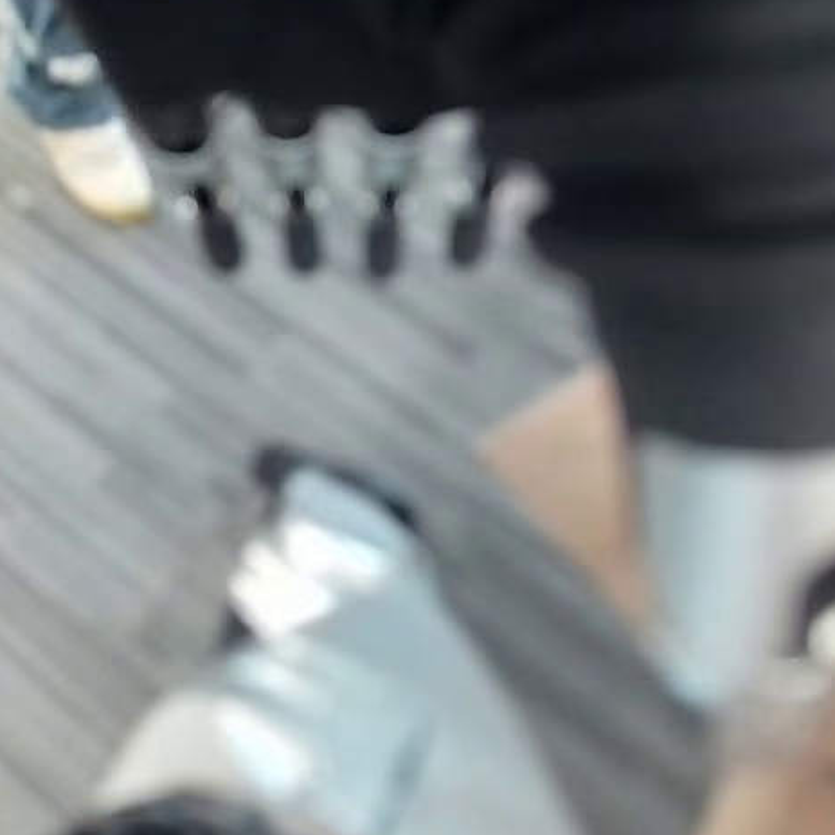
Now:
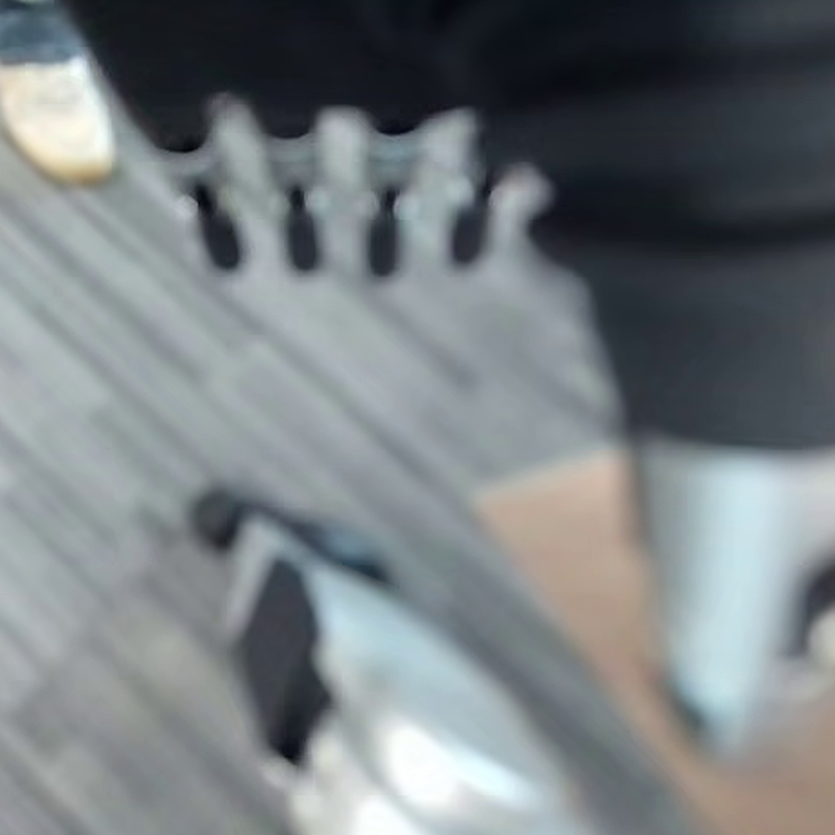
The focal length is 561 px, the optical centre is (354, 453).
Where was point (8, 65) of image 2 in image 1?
[57, 131]
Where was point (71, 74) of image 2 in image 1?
[110, 131]
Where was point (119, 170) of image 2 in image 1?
[157, 207]
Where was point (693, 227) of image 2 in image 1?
on the gripper
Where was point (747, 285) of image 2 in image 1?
on the gripper
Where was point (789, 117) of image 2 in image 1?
on the gripper
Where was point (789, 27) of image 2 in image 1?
on the gripper
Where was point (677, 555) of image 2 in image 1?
moved
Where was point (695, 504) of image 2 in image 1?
moved
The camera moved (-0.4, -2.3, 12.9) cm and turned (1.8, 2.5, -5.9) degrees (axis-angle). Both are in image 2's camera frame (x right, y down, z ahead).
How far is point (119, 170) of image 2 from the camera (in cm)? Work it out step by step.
Same point in image 1: (157, 207)
Lens distortion: small
Corrected for the turn = (157, 207) rotated by (-1.8, -2.5, 5.9) degrees = (158, 204)
Parallax in x = 158 - 119 = 39 px
Pixels from centre = 158 - 354 = -196 px
Depth = (focal length · move right - pixels from centre · move ahead) / parallax = (561 · (-0.4) - (-196) · 12.9) / 39 = (-224.4 - (-2528.4)) / 39 = 2304 / 39 = 59.1 cm
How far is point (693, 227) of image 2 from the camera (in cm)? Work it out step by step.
Same point in image 1: it moves with the camera, so can't triangulate
Depth ≈ 8.6 cm
